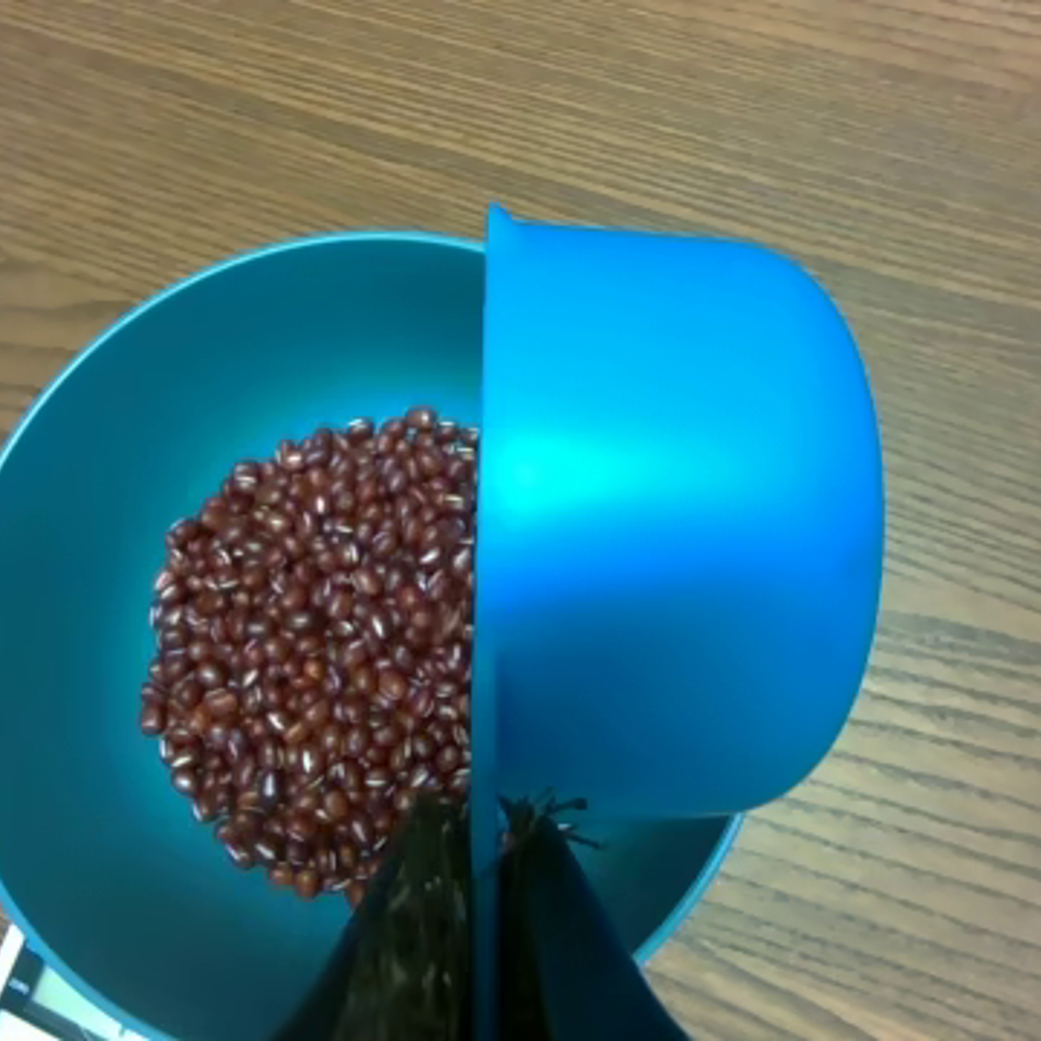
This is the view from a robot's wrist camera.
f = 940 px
Prompt: How much jaw opening does the small blue scoop near x=680, y=487 require? Answer in cm. Leave out the unit.
Response: 4.4

Prompt: What's the camera depth reading for the small blue scoop near x=680, y=487? Answer in cm. Leave out the unit.
Response: 9.7

Prompt: Actual length of the small blue scoop near x=680, y=487, please. Answer in cm. Leave out the unit.
Response: 7.0

